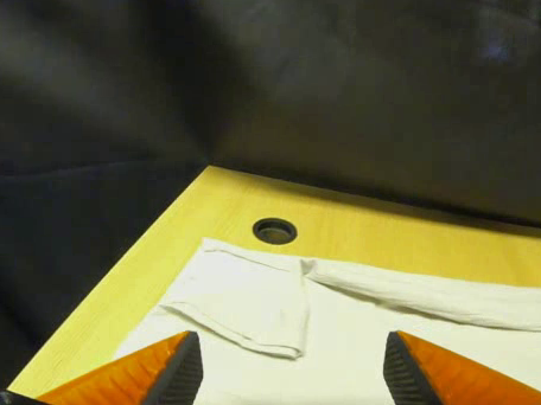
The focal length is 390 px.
depth of the point at 218,339:
30.2 cm.
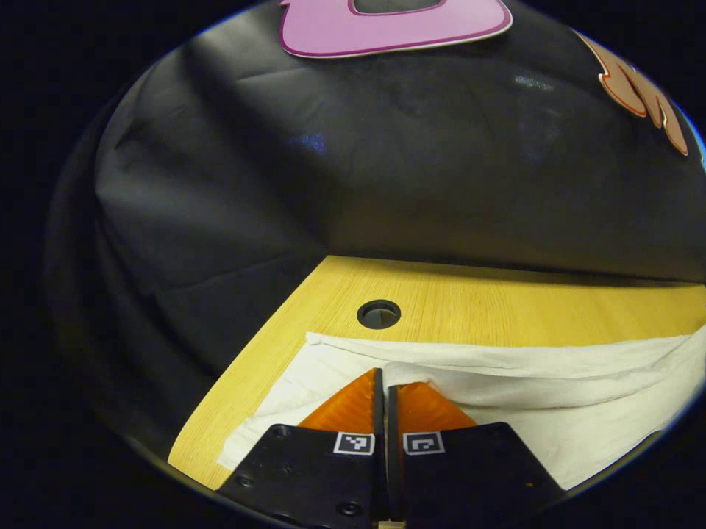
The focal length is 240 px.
depth of the point at 507,326:
21.4 cm.
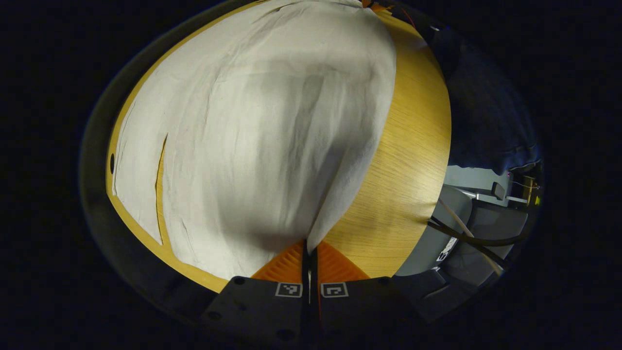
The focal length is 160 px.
depth of the point at 301,143:
11.4 cm.
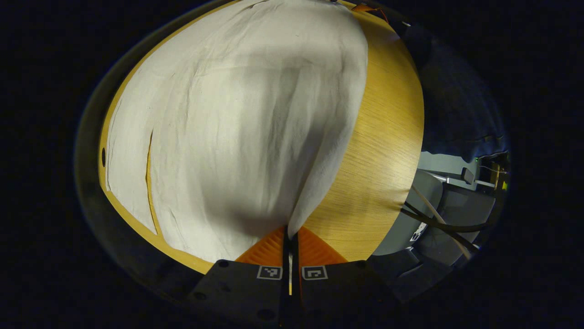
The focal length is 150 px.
depth of the point at 198,187:
12.0 cm.
